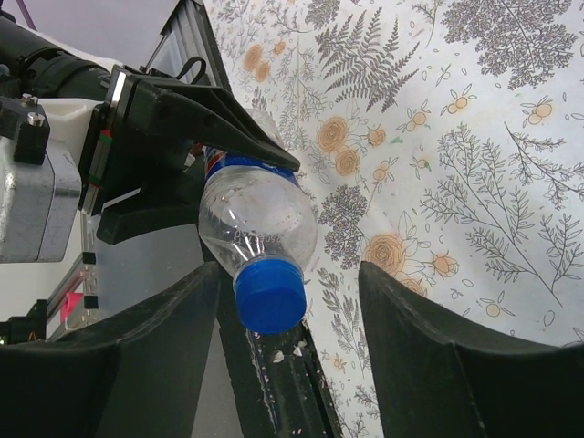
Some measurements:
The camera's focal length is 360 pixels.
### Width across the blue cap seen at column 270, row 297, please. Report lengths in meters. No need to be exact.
roughly 0.03 m

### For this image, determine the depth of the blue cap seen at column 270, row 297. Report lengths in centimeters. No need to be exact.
roughly 15 cm

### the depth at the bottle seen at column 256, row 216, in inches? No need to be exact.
roughly 7 in

